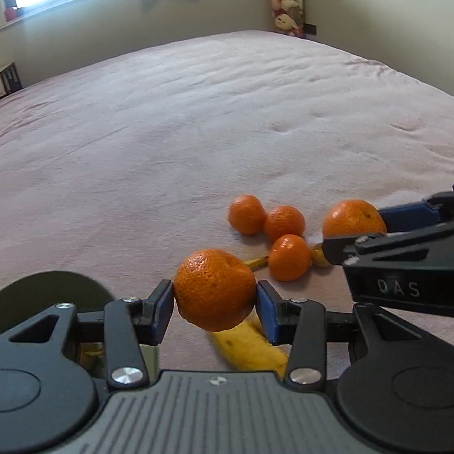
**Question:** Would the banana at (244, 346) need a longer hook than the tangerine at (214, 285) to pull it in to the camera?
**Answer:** Yes.

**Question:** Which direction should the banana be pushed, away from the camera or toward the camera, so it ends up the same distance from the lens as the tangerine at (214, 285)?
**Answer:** Toward the camera.

